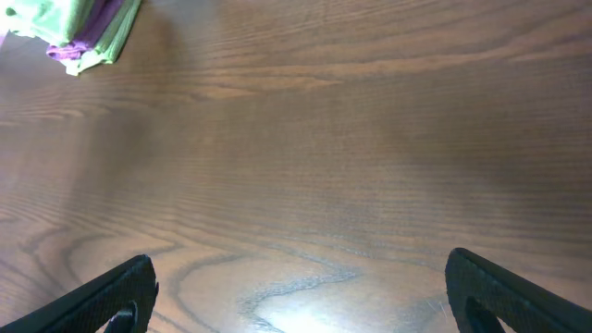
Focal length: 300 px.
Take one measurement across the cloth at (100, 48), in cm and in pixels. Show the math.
Real span ≈ 16.1 cm
Edge pixels: (73, 74), (135, 15)
Apparent span = √((135 − 73)² + (74 − 15)²) = 86 px
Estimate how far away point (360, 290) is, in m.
0.238
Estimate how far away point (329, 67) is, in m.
0.317
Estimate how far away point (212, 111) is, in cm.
37.2
